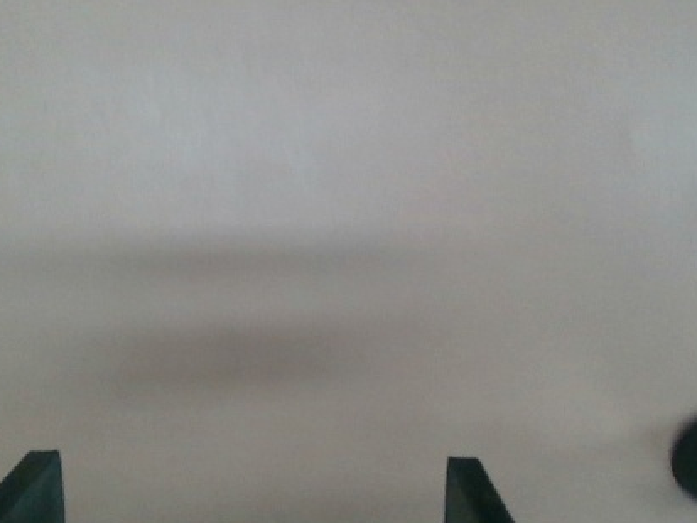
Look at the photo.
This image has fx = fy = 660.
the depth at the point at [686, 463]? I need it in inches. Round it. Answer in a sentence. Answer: The camera is separated from the point at [686, 463] by 25 in.
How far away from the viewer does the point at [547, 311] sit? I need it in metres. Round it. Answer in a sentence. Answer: Measured from the camera, the point at [547, 311] is 0.61 m away.
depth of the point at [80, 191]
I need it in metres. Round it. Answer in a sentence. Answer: The point at [80, 191] has a depth from the camera of 0.52 m.
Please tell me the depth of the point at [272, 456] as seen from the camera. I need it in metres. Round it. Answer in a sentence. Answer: In this image, the depth of the point at [272, 456] is roughly 0.58 m.
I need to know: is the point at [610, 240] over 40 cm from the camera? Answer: Yes.
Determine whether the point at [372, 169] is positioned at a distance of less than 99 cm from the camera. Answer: Yes.
